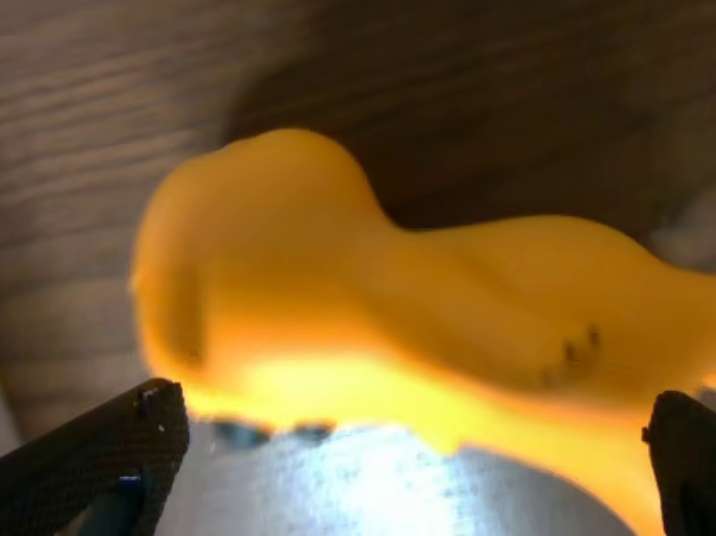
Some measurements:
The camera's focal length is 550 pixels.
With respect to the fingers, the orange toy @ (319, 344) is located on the left.
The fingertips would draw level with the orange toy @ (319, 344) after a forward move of 2.6 centimeters.
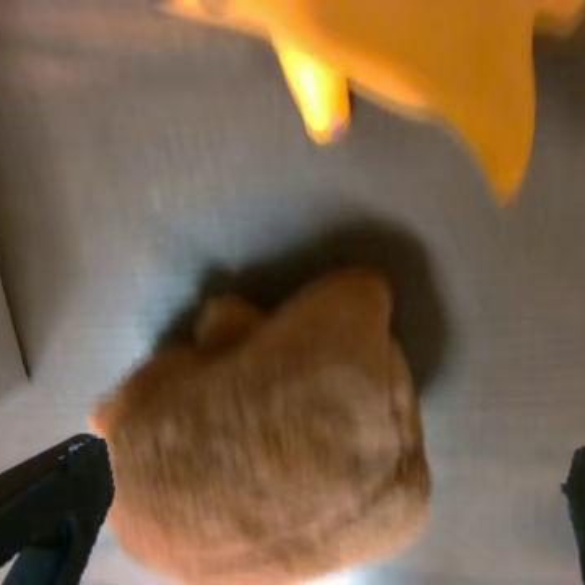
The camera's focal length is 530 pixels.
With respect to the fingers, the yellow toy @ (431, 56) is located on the right.
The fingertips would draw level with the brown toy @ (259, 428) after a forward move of 4.2 centimeters.
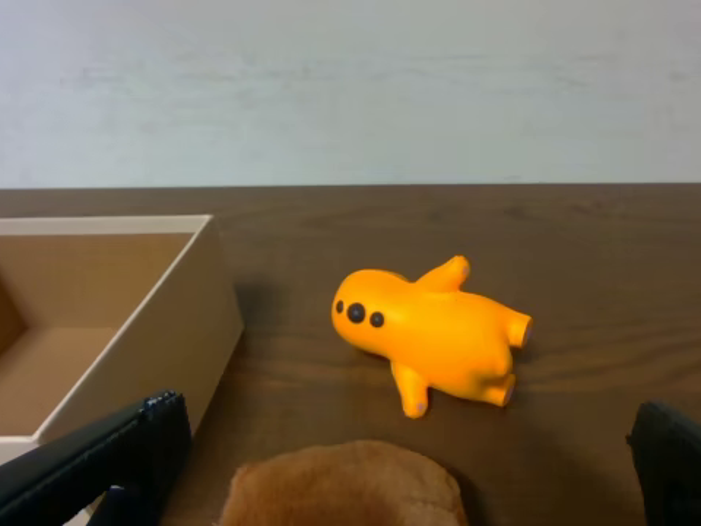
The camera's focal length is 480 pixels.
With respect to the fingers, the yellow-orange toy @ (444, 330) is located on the right.
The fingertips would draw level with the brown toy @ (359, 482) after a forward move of 5.5 centimeters.
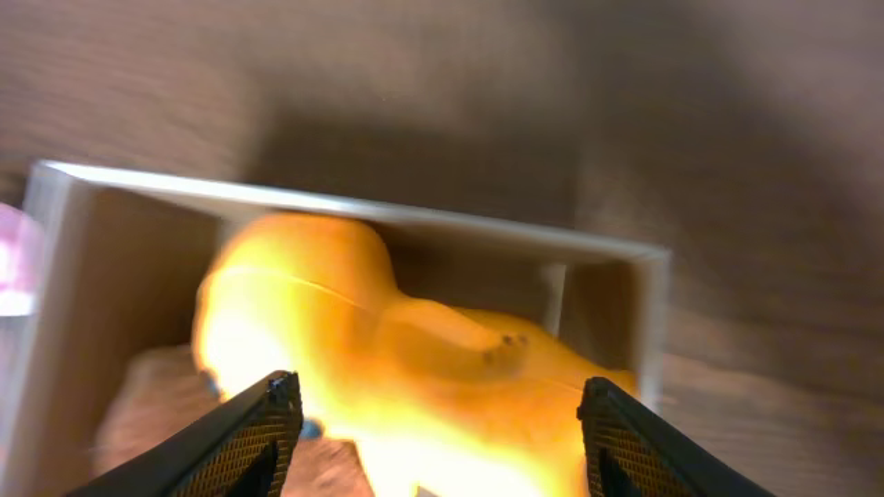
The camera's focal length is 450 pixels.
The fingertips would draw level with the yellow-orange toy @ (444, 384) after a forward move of 3.0 centimeters.
